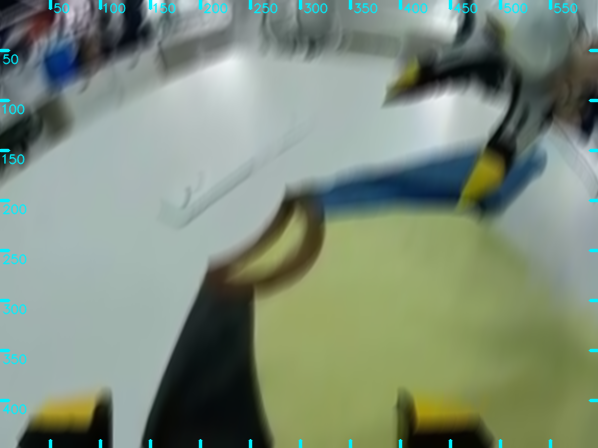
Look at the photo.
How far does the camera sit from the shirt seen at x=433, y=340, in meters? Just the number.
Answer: 0.226
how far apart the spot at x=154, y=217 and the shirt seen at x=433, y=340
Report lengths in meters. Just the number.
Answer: 0.330
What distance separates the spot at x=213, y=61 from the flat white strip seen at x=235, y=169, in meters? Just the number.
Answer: 0.770
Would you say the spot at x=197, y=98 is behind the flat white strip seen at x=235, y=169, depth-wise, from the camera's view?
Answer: yes
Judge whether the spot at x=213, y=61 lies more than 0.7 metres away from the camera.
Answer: yes
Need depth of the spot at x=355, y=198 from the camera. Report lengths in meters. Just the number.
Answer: 0.360
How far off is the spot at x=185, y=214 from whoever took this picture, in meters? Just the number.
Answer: 0.357
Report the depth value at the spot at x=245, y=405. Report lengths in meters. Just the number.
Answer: 0.196
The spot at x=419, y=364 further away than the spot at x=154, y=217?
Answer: no
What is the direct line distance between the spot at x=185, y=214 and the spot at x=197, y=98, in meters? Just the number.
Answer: 0.441
